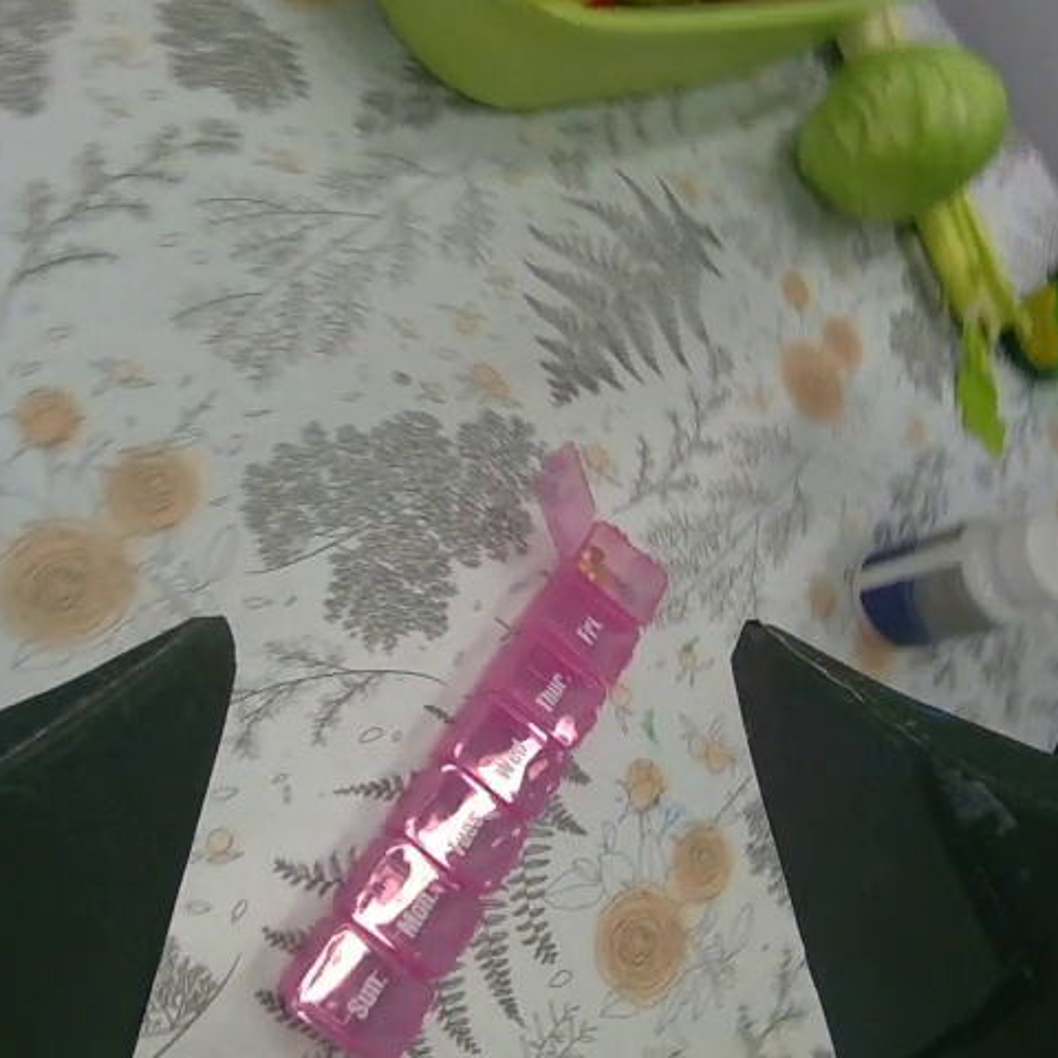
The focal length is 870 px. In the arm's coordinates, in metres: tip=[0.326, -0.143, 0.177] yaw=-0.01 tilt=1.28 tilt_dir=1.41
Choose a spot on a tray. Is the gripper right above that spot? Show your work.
Tray: pixel (512, 54)
Where the gripper would land: (263, 745)
Offset right in the image ≈ 0.058 m
Offset up in the image ≈ 0.276 m
Image right, in the arm's axes = (cos(yaw), sin(yaw)) = (cos(-0.01), sin(-0.01)) = (1.000, -0.010)
Image up, in the arm's axes = (-sin(yaw), cos(yaw)) = (0.010, 1.000)
Move = offset right × image right + offset up × image up = 0.058 × (1.000, -0.010) + 0.276 × (0.010, 1.000) = (0.061, 0.275) m
Target = tip + move = (0.326, -0.143) + (0.061, 0.275) = (0.387, 0.132) m
Length of the move = √(0.061² + 0.275²) = 0.282 m
Lined up (within 0.02 m)? 0.282 ≥ 0.02, so no
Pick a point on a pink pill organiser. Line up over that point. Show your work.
Pink pill organiser: pixel (360, 981)
Where the gripper would land: (263, 745)
Offset right in the image ≈ 0.030 m
Offset up in the image ≈ -0.068 m
Image right, in the arm's axes = (cos(yaw), sin(yaw)) = (cos(-0.01), sin(-0.01)) = (1.000, -0.010)
Image up, in the arm's axes = (-sin(yaw), cos(yaw)) = (0.010, 1.000)
Move = offset right × image right + offset up × image up = 0.030 × (1.000, -0.010) + (-0.068) × (0.010, 1.000) = (0.029, -0.068) m
Target = tip + move = (0.326, -0.143) + (0.029, -0.068) = (0.355, -0.211) m
Length of the move = √(0.029² + (-0.068)²) = 0.074 m
Lined up before moving (within 0.02 m)? 0.074 ≥ 0.02, so no
